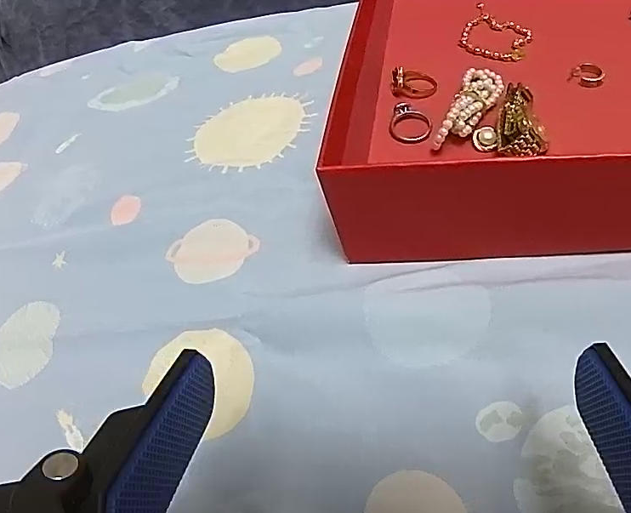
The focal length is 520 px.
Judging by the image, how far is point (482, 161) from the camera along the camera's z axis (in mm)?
152

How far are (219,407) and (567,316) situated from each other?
124mm

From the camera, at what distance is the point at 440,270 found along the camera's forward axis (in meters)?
0.19

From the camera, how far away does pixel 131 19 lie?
2.819 feet

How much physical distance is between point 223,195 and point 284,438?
0.410 feet

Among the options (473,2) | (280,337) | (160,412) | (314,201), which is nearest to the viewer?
(160,412)

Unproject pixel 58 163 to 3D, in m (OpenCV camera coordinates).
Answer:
(-0.171, -0.057, 0.314)

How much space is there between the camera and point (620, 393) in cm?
8.6

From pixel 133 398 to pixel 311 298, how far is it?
0.08m

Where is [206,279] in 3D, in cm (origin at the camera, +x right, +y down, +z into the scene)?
(-4.6, 1.0, 21.7)

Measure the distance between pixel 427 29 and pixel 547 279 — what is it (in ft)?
0.65

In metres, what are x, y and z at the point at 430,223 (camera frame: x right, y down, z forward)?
(0.039, -0.011, 0.178)

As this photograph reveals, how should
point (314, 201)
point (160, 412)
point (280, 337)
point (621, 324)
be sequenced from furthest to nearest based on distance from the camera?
point (314, 201), point (280, 337), point (621, 324), point (160, 412)

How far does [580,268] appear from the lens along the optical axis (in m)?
0.17

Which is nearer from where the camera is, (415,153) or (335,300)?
(335,300)

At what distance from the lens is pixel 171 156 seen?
0.28 m

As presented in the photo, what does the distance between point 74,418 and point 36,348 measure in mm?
48

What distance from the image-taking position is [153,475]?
8.7cm

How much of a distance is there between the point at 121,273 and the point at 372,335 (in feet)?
0.40

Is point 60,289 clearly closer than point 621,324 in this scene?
No

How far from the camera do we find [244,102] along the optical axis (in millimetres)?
296

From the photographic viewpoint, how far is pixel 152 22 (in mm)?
855

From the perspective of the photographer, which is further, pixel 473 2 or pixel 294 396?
pixel 473 2
